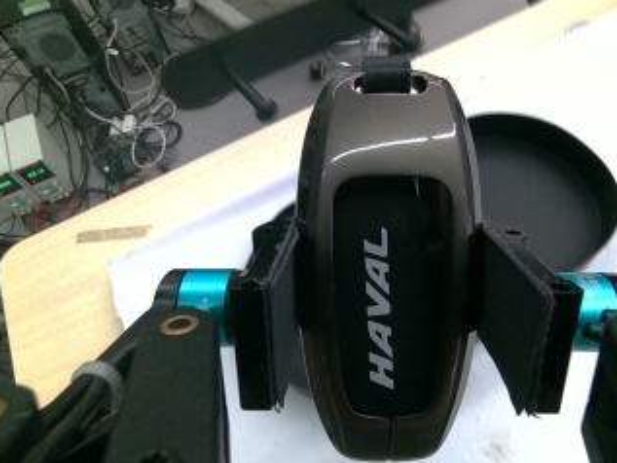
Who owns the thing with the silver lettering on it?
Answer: I can't tell who owns it from a photo.
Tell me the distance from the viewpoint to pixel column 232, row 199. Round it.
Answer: 39 cm
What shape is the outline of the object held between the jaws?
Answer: It is an elongated oval that narrows towards its ends.
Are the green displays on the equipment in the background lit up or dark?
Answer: They are lit up.
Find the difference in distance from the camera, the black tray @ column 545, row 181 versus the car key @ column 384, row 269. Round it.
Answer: 25 cm
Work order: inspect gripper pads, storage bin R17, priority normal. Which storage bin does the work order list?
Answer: The work order lists storage bin R17.
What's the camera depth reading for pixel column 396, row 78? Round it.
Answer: 8 cm
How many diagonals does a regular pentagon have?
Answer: Five diagonals
